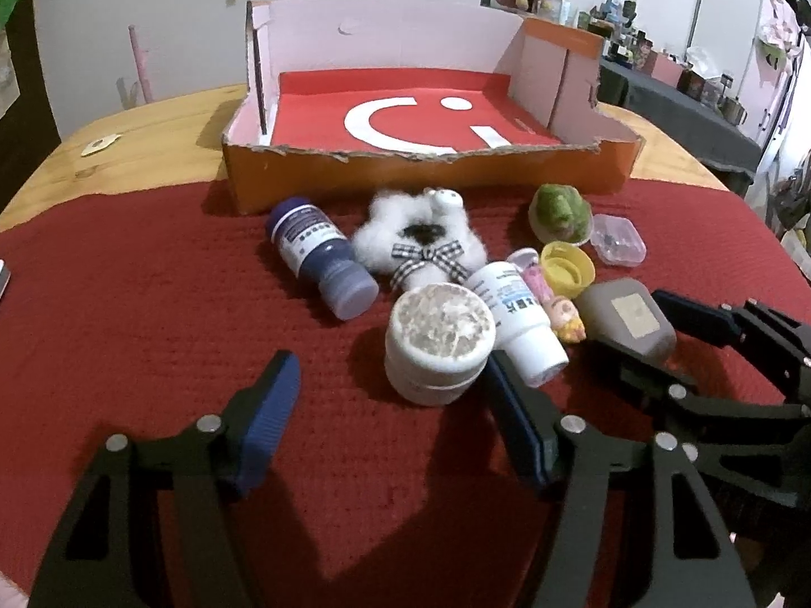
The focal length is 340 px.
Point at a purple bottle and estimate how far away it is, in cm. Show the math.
Pixel: (313, 246)
Opposite edges: (299, 278), (345, 237)
Size in pixels = √((345 − 299)² + (278 − 237)²) = 62 px
True size ≈ 2.5 cm
Depth = focal length × true size ÷ size in pixels = 340 × 2.5 ÷ 62 = 13.7 cm
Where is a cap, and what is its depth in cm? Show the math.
Pixel: (347, 287)
Opposite edges: (330, 267), (365, 311)
Size in pixels = √((365 − 330)² + (311 − 267)²) = 56 px
True size ≈ 2.2 cm
Depth = focal length × true size ÷ size in pixels = 340 × 2.2 ÷ 56 = 13.4 cm
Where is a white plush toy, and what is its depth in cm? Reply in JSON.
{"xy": [416, 239], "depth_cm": 15.5}
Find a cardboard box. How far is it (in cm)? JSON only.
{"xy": [497, 92], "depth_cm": 34.9}
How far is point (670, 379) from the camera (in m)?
0.090
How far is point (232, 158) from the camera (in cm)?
15.2
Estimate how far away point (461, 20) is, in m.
0.289
